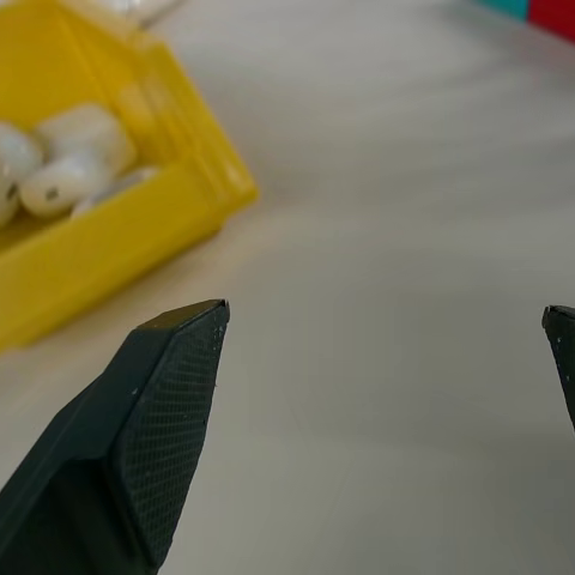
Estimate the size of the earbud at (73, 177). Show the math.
Real size ≈ 4.2 cm
Endpoints: (25, 206), (103, 160)
Apparent size = √((103 - 25)² + (206 - 160)²) = 91 px
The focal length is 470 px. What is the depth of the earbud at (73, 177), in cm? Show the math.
Depth = focal length × real size / apparent size = 470 × 4.2 / 91 = 21.7 cm
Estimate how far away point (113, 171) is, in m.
0.239
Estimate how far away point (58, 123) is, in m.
0.250
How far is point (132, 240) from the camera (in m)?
0.173
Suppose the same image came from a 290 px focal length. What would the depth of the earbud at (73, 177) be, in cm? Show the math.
Depth = focal length × real size / apparent size = 290 × 4.2 / 91 = 13.4 cm
